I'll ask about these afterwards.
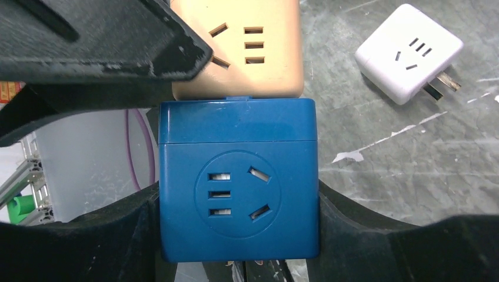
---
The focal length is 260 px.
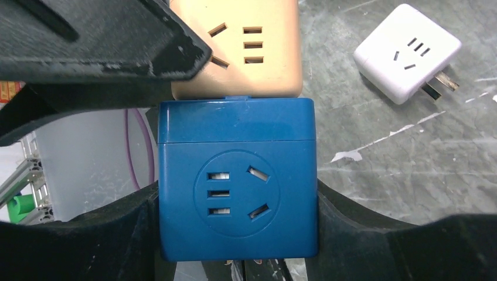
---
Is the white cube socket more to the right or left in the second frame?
right

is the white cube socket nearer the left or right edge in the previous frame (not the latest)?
right

